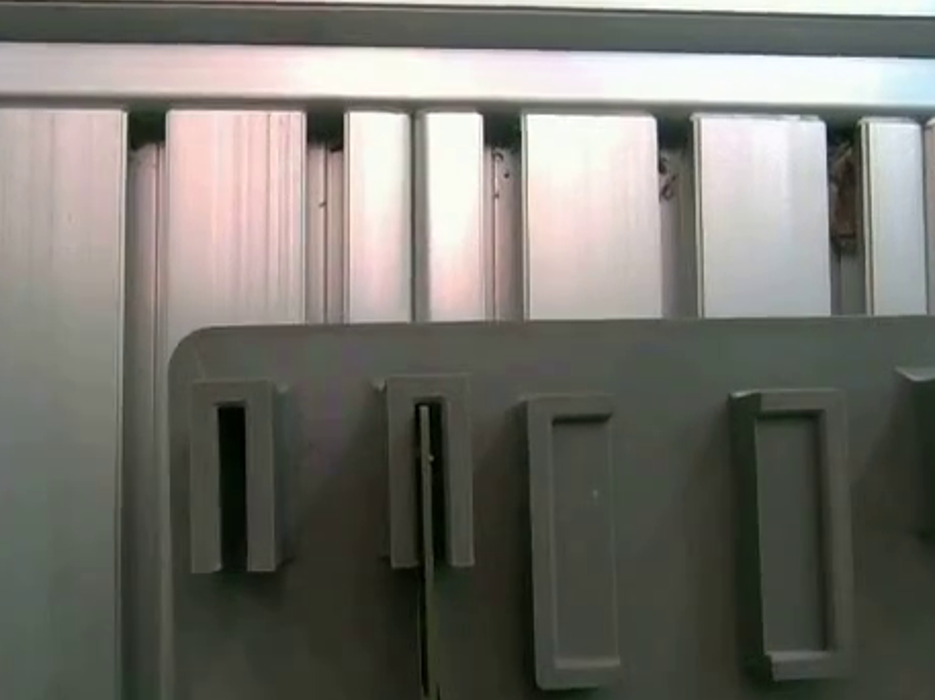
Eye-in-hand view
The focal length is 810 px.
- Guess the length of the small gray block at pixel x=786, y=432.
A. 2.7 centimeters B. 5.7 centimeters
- B.
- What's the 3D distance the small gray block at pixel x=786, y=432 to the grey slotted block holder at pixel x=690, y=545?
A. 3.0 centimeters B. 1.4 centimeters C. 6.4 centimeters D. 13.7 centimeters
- A.
